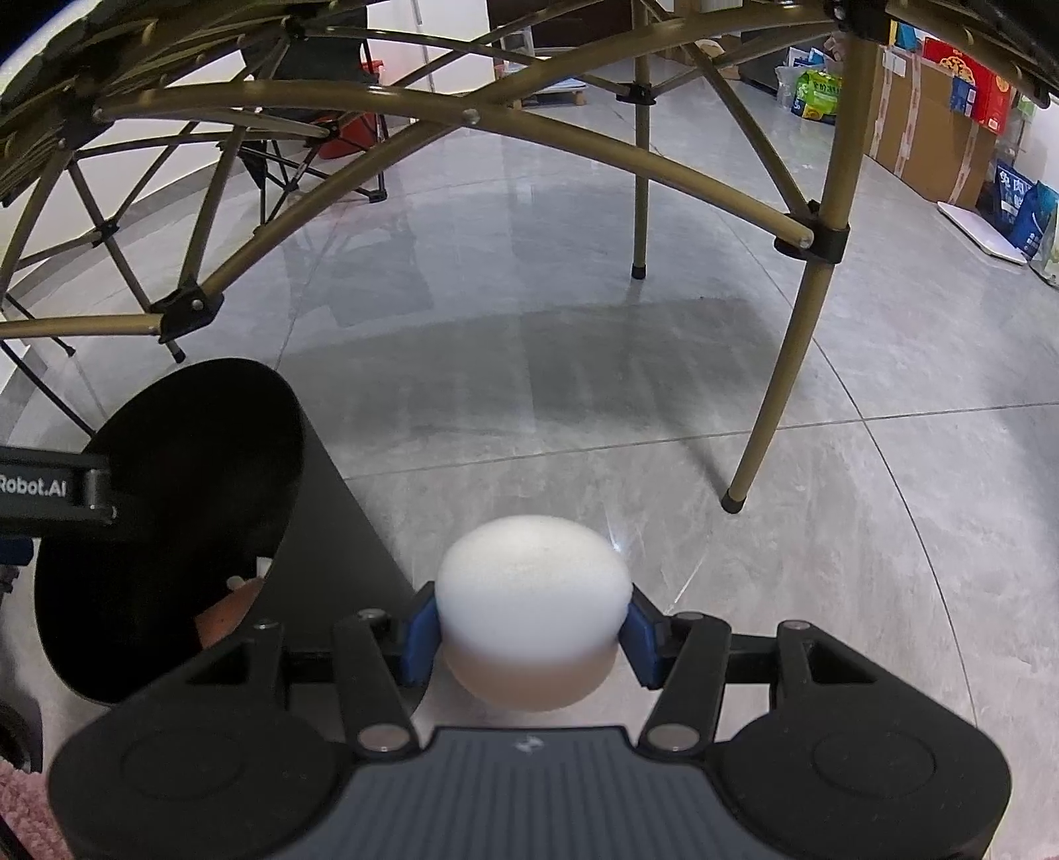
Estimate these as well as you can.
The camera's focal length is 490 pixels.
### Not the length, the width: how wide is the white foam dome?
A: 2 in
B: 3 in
A

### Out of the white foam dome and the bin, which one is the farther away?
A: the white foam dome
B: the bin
B

